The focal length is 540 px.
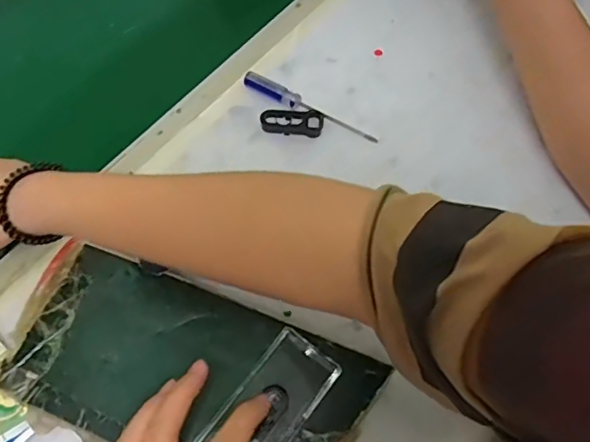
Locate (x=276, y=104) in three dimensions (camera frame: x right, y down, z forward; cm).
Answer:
(-1.7, -9.9, 45.8)

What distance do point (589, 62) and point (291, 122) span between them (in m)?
0.226

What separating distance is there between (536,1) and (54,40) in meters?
0.456

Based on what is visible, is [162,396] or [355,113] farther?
[355,113]

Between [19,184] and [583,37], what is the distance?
0.418m

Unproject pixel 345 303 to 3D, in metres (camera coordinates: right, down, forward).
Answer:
(0.025, 0.041, 0.277)

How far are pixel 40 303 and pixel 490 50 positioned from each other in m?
0.415

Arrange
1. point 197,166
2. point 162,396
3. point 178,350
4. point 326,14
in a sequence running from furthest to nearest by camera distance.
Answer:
point 326,14
point 197,166
point 178,350
point 162,396

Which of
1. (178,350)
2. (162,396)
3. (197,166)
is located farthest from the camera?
(197,166)

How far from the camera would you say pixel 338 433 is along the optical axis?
327 mm

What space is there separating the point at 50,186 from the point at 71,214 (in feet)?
0.069

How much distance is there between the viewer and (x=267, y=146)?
1.465 ft

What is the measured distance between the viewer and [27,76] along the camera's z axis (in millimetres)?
514

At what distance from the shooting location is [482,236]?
0.788ft

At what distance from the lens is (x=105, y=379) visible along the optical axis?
0.329 meters

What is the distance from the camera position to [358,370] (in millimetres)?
345

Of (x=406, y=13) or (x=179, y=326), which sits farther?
(x=406, y=13)

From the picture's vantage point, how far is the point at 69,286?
14.00 inches

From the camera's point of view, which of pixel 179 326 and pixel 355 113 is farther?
pixel 355 113

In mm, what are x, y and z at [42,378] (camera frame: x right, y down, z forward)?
(-157, 98, 325)

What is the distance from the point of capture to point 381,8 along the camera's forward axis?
541mm

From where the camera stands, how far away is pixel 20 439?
32.6 centimetres

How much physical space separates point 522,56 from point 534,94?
34 millimetres
